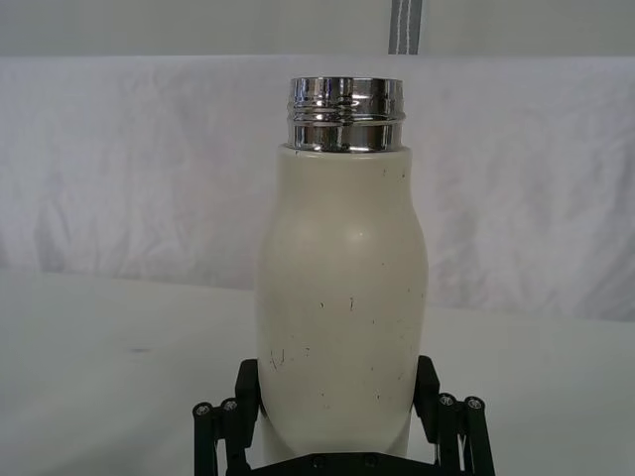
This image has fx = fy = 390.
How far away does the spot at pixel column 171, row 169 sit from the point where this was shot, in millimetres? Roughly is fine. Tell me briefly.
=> 572 millimeters or so.
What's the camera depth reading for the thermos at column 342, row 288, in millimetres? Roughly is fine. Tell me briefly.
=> Roughly 128 millimeters.
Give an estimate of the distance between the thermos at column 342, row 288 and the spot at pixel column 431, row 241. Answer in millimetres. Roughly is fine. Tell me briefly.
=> Around 440 millimeters, point to point.
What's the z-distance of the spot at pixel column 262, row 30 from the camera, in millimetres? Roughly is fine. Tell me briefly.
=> About 717 millimeters.
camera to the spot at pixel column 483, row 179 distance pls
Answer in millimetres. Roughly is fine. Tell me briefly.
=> Around 509 millimeters.
